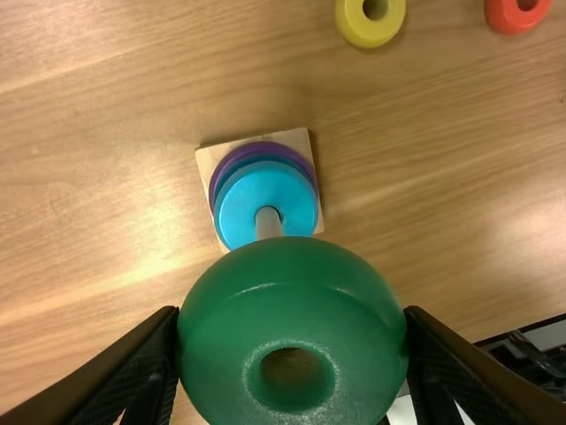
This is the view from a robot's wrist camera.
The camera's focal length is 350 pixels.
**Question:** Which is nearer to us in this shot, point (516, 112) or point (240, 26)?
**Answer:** point (240, 26)

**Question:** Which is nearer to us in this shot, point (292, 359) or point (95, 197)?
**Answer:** point (292, 359)

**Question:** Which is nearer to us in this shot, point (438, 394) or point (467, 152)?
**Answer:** point (438, 394)

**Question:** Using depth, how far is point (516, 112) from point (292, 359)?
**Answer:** 0.300 m

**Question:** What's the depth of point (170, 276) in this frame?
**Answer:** 0.293 m

